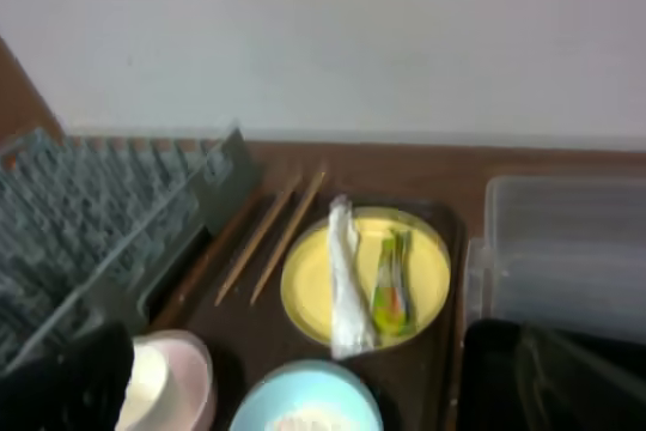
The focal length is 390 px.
Q1. Is the light blue bowl @ x=310, y=382 or the yellow plate @ x=306, y=285 located farther from the gripper's fingertips?
A1. yellow plate

Q2. Where the yellow plate @ x=306, y=285 currently is, that's where the dark brown serving tray @ x=254, y=340 should go; what's the move in the camera's left/right, up/down and forward/back directions? (in centimeters) Round it. Use signs: + is right and up and forward.
A2. 6, 5, 4

